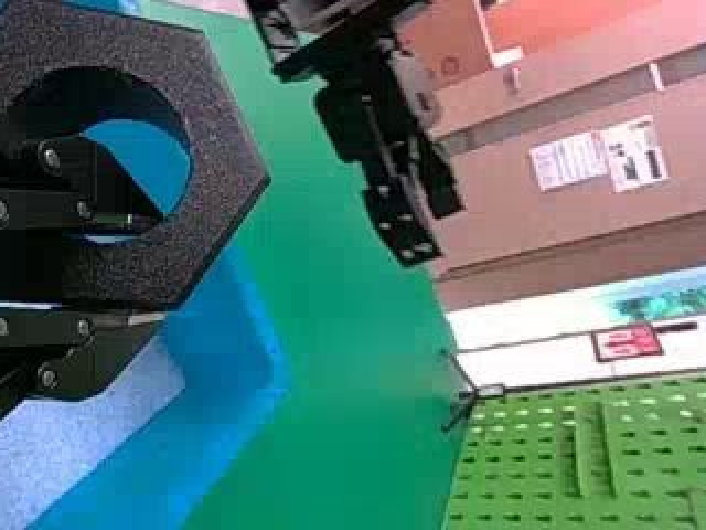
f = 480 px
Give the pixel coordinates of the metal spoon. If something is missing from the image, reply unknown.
unknown
